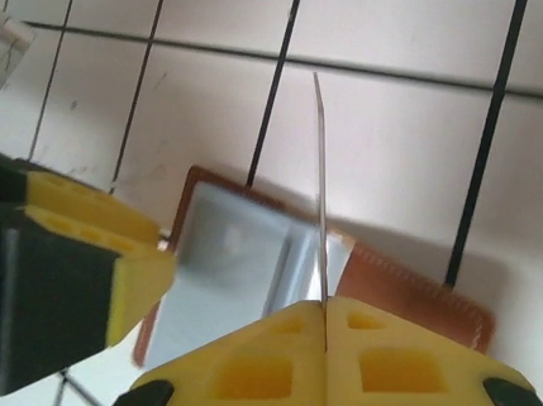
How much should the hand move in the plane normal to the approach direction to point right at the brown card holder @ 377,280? 2.1cm right, 5.1cm down
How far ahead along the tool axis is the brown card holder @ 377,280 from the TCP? 6.9cm
